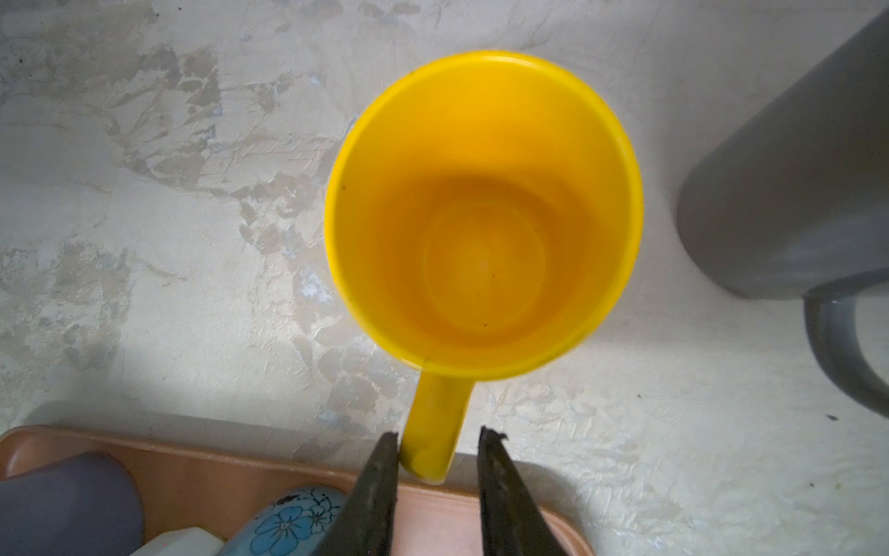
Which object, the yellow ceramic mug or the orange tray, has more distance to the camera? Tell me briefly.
Probably the orange tray.
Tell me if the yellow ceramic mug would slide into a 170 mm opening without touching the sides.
yes
